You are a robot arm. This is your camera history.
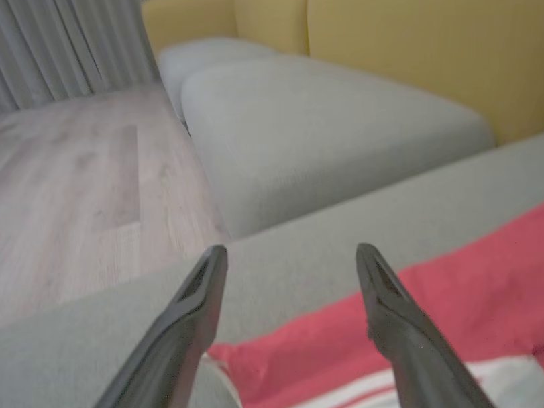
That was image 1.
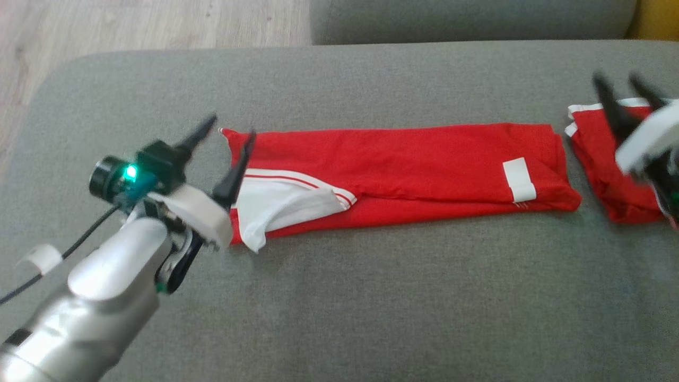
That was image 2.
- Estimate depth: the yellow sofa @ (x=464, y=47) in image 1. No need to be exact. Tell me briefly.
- About 75 cm.
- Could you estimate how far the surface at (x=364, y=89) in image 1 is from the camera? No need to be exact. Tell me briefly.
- Looks like 83 cm.
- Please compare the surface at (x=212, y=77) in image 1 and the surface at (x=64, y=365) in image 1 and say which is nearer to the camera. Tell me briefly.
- The surface at (x=64, y=365) in image 1, I think.
